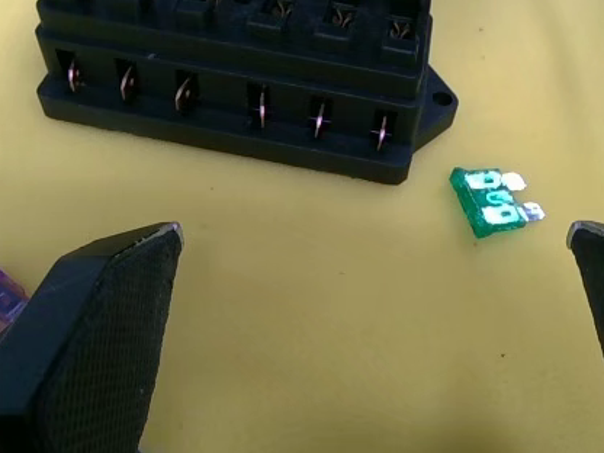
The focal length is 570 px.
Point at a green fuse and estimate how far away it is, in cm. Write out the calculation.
Location: (485, 190)
Endpoints: (484, 169), (512, 230)
Size in the image = sqrt((512 - 484)^2 + (230 - 169)^2) = 67 px
Actual size ≈ 1.7 cm
Depth = focal length * actual size / size in the image = 570 * 1.7 / 67 = 14.5 cm
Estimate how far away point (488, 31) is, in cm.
17.8
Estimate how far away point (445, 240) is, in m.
0.132
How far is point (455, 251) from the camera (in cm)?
13.0
